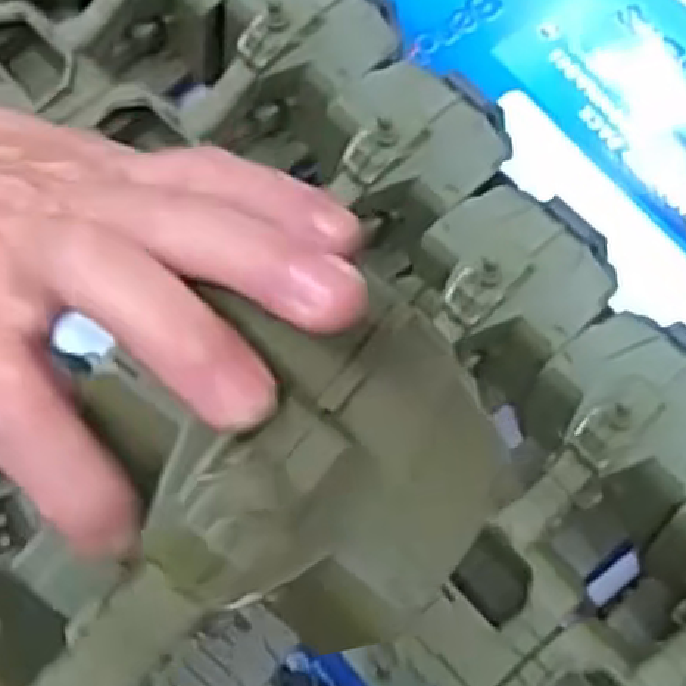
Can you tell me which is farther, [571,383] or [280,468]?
[571,383]

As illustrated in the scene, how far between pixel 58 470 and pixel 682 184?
43.4 cm

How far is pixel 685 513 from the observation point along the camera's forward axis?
45.0 cm

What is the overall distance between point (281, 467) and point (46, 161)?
0.333 feet

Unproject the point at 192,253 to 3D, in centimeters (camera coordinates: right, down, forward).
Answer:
(-2.9, -1.7, 22.3)

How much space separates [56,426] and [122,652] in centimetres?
4.5

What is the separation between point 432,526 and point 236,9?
1.275 ft

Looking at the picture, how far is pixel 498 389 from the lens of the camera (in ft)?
1.656

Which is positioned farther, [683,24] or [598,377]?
[683,24]

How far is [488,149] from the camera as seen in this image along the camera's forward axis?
52.1 centimetres

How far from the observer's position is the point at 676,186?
1.899 ft

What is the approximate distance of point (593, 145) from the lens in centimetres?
59.3

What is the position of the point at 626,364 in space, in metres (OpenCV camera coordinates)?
(0.117, 0.009, 0.474)

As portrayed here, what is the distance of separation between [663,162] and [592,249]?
0.109 meters

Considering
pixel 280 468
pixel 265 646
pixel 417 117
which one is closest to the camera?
pixel 280 468

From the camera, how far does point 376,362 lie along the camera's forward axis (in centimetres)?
23.2

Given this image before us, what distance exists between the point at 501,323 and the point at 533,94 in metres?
0.178

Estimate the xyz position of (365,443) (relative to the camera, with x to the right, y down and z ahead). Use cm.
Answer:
(0.5, 2.0, 23.1)

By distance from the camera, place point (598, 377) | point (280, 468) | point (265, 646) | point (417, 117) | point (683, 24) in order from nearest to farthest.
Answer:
1. point (280, 468)
2. point (265, 646)
3. point (598, 377)
4. point (417, 117)
5. point (683, 24)

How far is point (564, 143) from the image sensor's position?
0.595m

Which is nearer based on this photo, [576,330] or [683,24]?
[576,330]

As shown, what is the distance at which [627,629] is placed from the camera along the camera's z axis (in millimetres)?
478

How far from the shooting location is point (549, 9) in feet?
2.032
